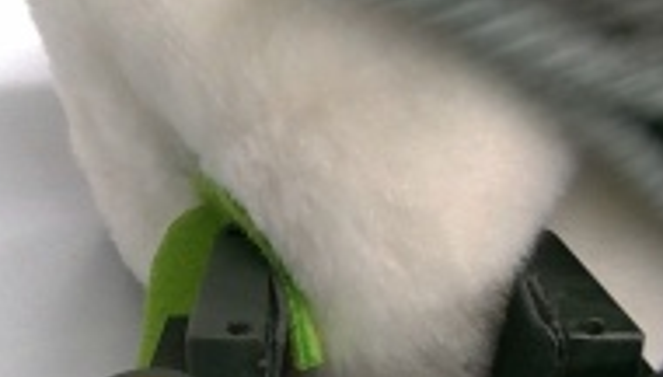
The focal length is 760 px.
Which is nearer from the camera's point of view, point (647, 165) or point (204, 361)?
point (204, 361)

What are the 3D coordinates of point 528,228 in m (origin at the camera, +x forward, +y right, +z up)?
(0.087, 0.022, -0.005)

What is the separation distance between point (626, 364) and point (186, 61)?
55 millimetres

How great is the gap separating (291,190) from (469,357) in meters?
0.029

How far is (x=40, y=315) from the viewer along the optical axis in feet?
0.460

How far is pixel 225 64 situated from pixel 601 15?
0.146 ft

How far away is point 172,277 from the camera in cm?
9.6

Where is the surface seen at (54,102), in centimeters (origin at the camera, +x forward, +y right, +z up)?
(16.7, -6.1, 1.9)

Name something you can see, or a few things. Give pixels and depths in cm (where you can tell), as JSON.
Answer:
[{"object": "green tag", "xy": [186, 267]}, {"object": "black-and-white plush toy", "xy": [343, 134], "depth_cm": 8.0}]

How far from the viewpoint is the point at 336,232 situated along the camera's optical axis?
8.3 cm

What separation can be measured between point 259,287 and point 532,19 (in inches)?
1.76

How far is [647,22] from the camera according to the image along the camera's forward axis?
9.1 centimetres

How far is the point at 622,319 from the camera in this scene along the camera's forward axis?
75 millimetres

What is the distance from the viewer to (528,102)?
93mm

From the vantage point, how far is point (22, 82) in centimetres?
16.6

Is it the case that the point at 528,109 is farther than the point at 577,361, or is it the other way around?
the point at 528,109

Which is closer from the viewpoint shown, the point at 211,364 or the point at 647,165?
the point at 211,364

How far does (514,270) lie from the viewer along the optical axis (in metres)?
0.087
